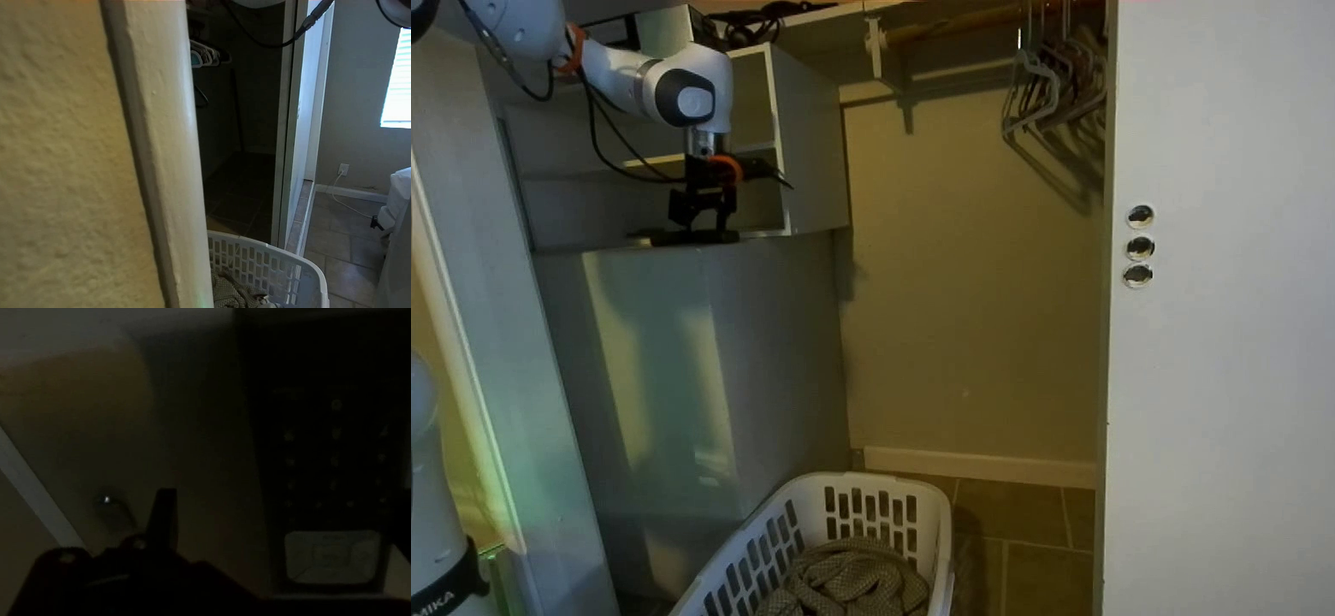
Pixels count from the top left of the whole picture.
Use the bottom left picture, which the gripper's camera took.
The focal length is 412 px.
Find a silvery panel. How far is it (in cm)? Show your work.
Position in the image: (332, 557)
Opposite edges: (285, 558), (379, 557)
Apparent span = √((379 − 285)² + (558 − 557)²) = 94 px
True span ≈ 3.5 cm
Depth = focal length × true span ÷ apparent span = 412 × 3.5 ÷ 94 = 15.3 cm
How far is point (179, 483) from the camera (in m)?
0.171
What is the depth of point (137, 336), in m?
0.130
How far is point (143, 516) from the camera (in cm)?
18.8
